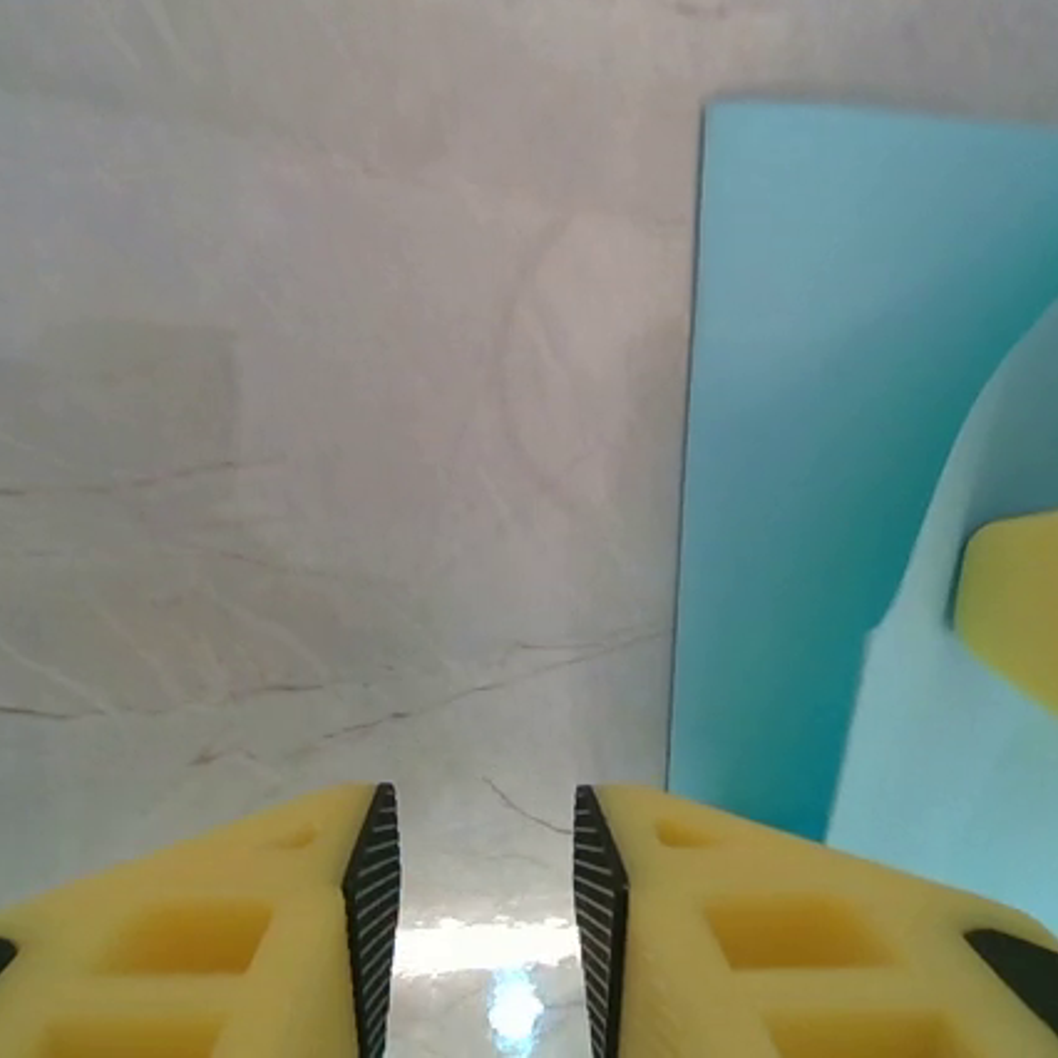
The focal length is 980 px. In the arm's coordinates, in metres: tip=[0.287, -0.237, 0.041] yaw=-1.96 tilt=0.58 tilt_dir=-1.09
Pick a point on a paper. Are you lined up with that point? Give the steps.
Paper: pixel (791, 438)
Spot straight below the gripper: (401, 755)
Gap right in the picture ~ 0.056 m
Gap up in the picture ~ 0.038 m
Picture right, in the arm's axes = (cos(yaw), sin(yaw)) = (cos(-1.96), sin(-1.96)) = (-0.379, -0.925)
Picture up, in the arm's axes = (-sin(yaw), cos(yaw)) = (0.925, -0.379)
Move = gap right * picture right + gap up * picture up = 0.056 * (-0.379, -0.925) + 0.038 * (0.925, -0.379) = (0.014, -0.066) m
Goal = tip + move = (0.287, -0.237) + (0.014, -0.066) = (0.301, -0.303) m
Length of the move = sqrt(0.014**2 + (-0.066)**2) = 0.067 m
Lined up (within 0.02 m)? 0.067 >= 0.02, so no
